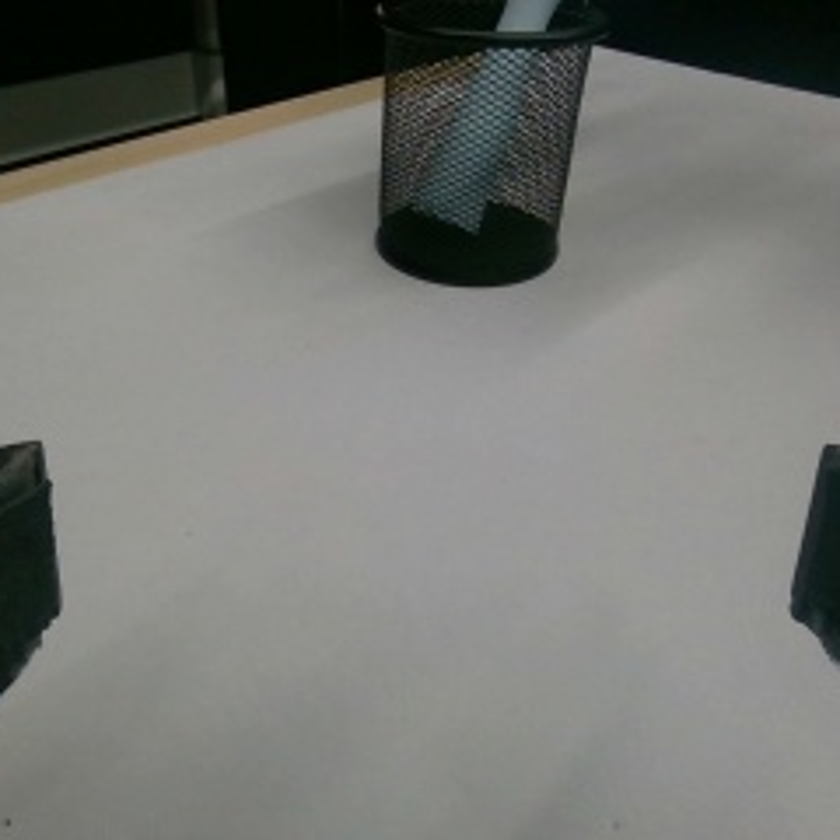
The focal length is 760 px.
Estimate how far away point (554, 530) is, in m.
0.21
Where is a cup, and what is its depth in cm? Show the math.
Position in the image: (474, 166)
Endpoints: (382, 139), (571, 145)
Size in pixels = √((571 − 382)² + (145 − 139)²) = 189 px
Actual size ≈ 7.5 cm
Depth = focal length × actual size / size in pixels = 760 × 7.5 / 189 = 30.2 cm
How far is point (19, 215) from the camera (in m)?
0.38
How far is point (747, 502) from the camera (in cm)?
22.4
